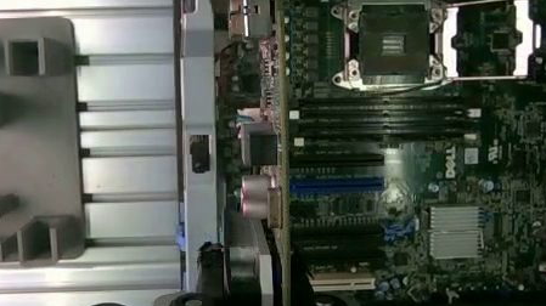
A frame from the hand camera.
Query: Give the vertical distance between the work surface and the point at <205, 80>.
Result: 0.166 meters
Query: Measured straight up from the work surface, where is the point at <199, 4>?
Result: 0.151 meters
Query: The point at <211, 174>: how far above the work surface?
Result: 0.165 meters
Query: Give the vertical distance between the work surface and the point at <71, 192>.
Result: 0.000 meters
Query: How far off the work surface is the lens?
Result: 0.410 meters
